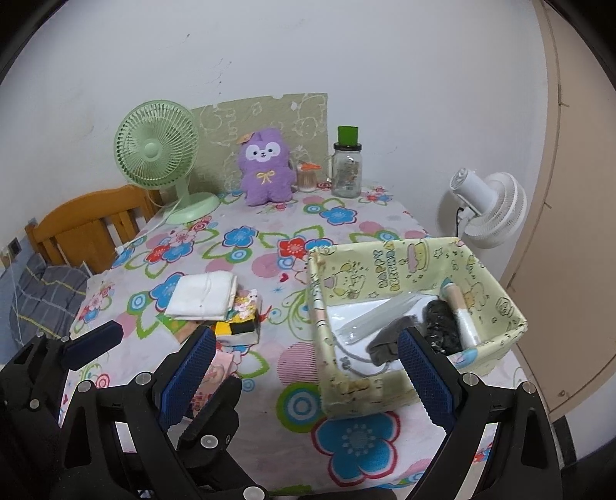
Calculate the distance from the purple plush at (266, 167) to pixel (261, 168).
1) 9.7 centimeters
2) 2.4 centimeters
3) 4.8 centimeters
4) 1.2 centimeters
4
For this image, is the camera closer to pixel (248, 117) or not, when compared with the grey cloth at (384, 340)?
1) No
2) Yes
1
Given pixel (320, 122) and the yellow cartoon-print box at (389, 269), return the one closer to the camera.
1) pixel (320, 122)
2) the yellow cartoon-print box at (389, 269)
2
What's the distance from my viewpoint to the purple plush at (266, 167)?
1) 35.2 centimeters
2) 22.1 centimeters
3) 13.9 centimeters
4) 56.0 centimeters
4
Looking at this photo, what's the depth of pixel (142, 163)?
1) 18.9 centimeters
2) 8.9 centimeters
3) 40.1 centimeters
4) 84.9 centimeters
3
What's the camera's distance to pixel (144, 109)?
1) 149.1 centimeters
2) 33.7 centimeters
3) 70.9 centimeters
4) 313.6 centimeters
2
